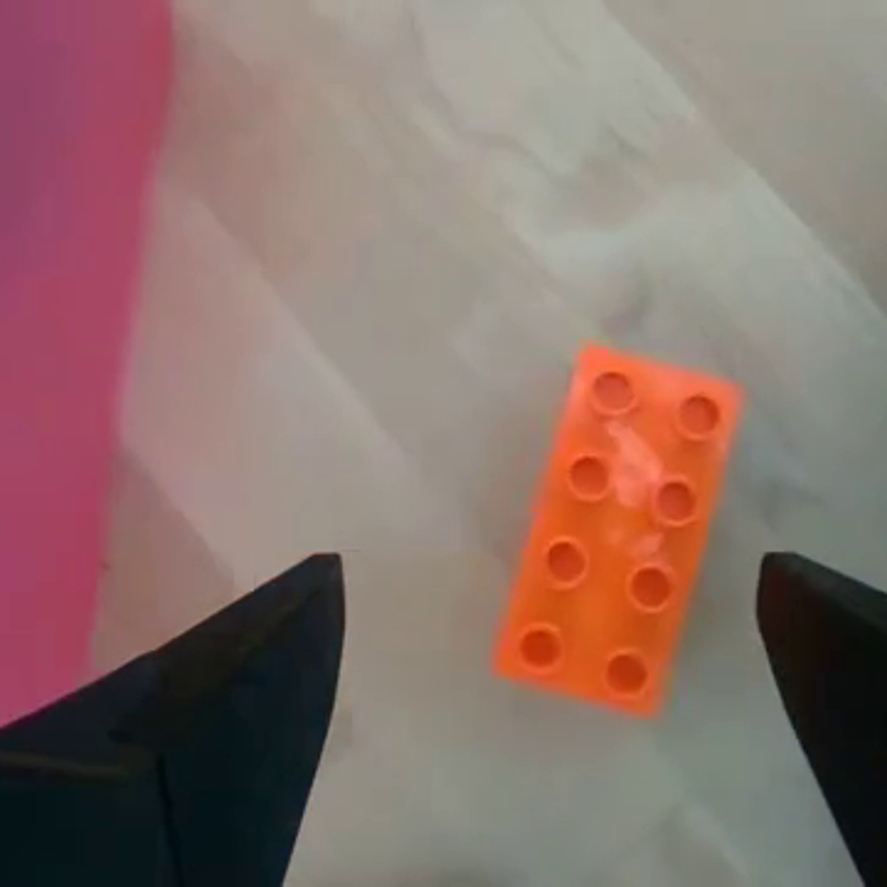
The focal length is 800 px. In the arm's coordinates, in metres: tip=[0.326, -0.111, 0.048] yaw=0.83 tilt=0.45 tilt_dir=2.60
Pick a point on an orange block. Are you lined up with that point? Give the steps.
Orange block: pixel (631, 528)
Where the gripper would land: (551, 567)
Offset right in the picture ≈ 0.014 m
Offset up in the picture ≈ 0.006 m
Picture right, in the arm's axes = (cos(yaw), sin(yaw)) = (cos(0.83), sin(0.83)) = (0.675, 0.738)
Picture up, in the arm's axes = (-sin(yaw), cos(yaw)) = (-0.738, 0.675)
Move = offset right × picture right + offset up × picture up = 0.014 × (0.675, 0.738) + 0.006 × (-0.738, 0.675) = (0.005, 0.014) m
Target = tip + move = (0.326, -0.111) + (0.005, 0.014) = (0.331, -0.097) m
Length of the move = √(0.005² + 0.014²) = 0.015 m
Lined up (within 0.02 m)? 0.015 < 0.02, so yes
